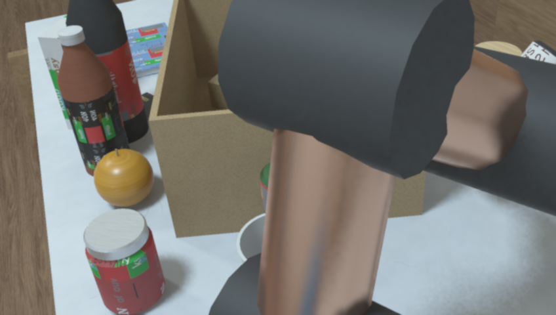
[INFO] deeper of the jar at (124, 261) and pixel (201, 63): pixel (201, 63)
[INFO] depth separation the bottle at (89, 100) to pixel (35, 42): 0.454 meters
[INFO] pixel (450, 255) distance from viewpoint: 0.686 meters
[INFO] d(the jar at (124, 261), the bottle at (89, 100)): 0.263 meters
